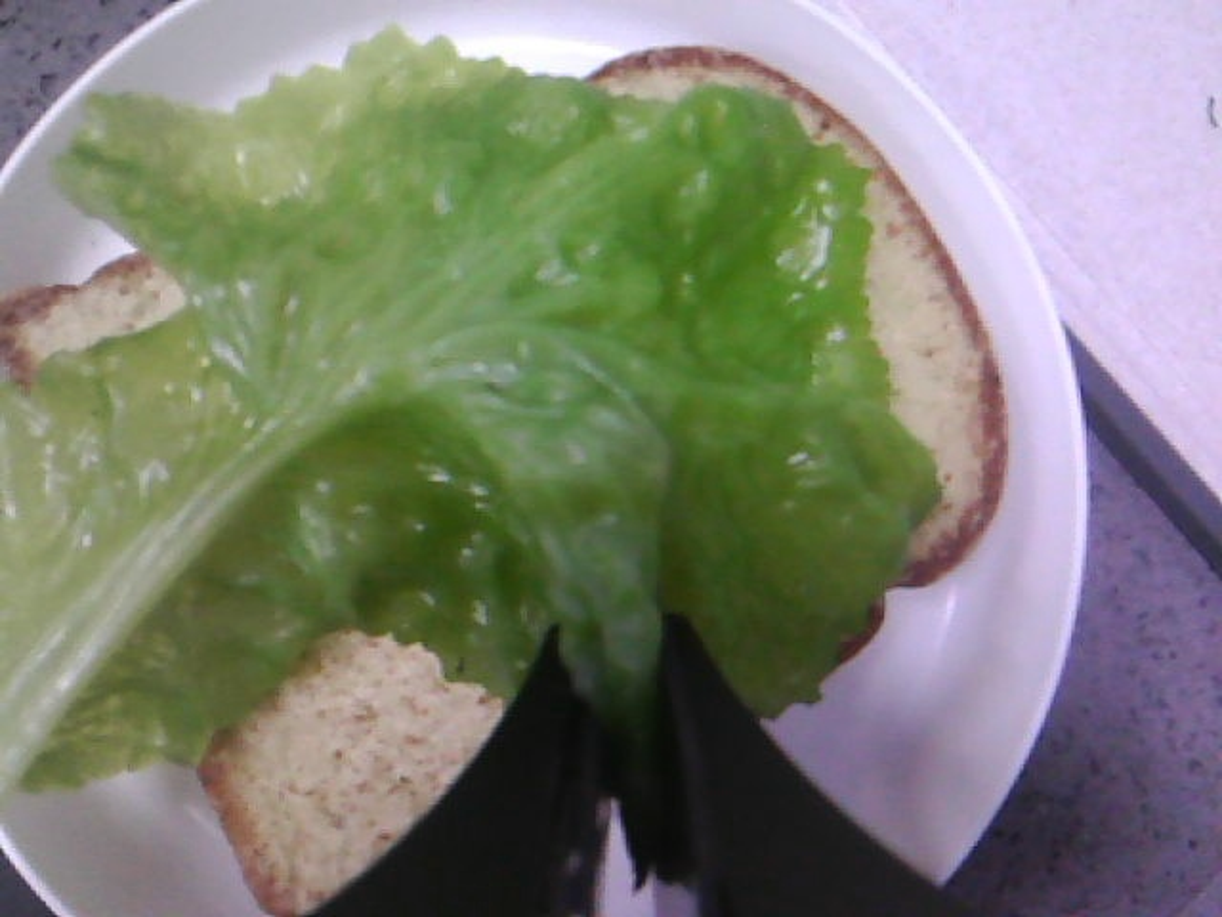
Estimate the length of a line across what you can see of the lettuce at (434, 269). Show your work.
Actual size ≈ 9.3 cm
Edge pixels: (414, 42), (472, 676)
Size in pixels = sqrt((472 - 414)^2 + (676 - 42)^2) = 637 px
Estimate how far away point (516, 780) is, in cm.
7.9
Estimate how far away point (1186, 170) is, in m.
0.180
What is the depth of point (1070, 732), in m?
0.169
